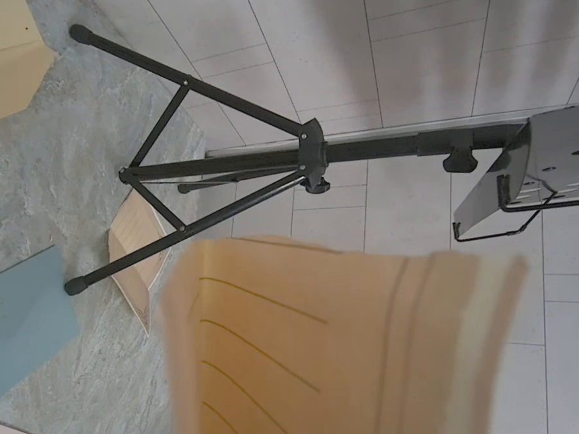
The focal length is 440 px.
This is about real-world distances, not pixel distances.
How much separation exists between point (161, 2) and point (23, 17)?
0.594ft

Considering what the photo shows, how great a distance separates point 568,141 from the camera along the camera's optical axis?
0.909ft

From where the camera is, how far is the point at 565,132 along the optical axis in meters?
0.270

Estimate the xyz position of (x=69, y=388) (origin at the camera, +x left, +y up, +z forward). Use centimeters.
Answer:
(26.7, -19.4, 47.1)

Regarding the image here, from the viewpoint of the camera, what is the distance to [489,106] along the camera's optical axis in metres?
0.744

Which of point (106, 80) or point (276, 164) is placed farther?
point (106, 80)

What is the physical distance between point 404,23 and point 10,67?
46.0 centimetres

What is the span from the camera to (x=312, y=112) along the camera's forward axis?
30.54 inches

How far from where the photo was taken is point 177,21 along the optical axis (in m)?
0.597

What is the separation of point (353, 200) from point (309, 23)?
1.008ft

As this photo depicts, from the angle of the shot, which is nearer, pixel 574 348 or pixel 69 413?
pixel 69 413

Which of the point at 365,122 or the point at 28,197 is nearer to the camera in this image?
the point at 28,197

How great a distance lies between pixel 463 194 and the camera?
768mm

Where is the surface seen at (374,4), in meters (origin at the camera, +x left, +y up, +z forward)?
(-0.092, 0.231, 0.574)

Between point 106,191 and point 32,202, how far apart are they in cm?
12.6

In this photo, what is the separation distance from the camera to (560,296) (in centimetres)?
69.0

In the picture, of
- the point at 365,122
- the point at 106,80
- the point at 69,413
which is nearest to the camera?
the point at 69,413

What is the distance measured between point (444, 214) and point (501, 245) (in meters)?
0.091

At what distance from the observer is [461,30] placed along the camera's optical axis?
61.1 centimetres

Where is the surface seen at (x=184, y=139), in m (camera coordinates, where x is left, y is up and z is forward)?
(0.190, 0.125, 0.766)

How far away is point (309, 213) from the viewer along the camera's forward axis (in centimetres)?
82.3

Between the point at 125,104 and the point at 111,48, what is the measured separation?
0.362 feet

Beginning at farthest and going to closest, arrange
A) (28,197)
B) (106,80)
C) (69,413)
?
(106,80)
(69,413)
(28,197)
